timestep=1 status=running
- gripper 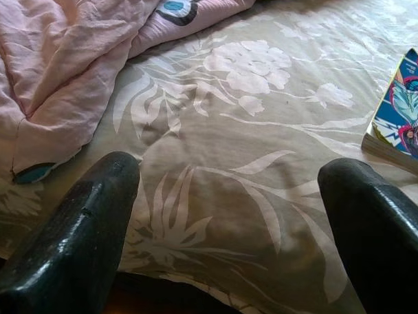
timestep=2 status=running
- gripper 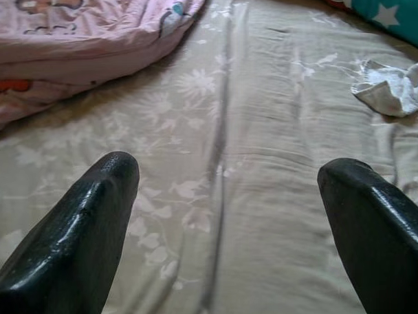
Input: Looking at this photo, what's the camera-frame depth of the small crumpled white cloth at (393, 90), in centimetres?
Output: Roughly 55.2 centimeters
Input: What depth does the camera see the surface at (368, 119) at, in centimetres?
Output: Roughly 53.6 centimeters
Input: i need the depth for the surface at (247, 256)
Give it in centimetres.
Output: Roughly 35.7 centimeters
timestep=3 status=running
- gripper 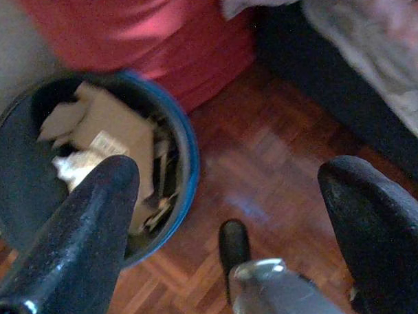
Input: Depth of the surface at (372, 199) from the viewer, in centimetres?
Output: Roughly 7.2 centimeters
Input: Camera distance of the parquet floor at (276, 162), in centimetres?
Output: Roughly 67.6 centimeters
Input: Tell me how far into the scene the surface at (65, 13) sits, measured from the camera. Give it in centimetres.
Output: Roughly 29.2 centimeters
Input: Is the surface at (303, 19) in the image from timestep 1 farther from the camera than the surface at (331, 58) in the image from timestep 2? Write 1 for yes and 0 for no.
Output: 0
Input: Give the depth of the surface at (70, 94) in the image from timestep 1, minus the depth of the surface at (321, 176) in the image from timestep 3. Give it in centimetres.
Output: 14.3 centimeters
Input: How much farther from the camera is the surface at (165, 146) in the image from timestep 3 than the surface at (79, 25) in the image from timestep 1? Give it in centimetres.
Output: 22.8 centimeters
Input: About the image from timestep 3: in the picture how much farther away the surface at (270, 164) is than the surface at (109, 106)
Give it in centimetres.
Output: Roughly 20.3 centimeters
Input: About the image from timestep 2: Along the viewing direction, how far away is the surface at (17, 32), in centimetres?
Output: Roughly 64.3 centimeters
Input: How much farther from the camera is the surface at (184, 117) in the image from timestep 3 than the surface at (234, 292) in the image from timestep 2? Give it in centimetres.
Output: 13.4 centimeters
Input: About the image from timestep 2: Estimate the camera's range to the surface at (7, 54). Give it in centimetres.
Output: Roughly 44.6 centimeters
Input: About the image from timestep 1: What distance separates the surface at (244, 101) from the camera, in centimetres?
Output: Roughly 30.9 centimeters
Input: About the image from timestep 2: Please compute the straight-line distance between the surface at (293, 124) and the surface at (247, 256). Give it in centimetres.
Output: Roughly 27.0 centimeters
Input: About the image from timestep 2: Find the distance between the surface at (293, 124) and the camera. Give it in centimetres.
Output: Roughly 51.7 centimeters
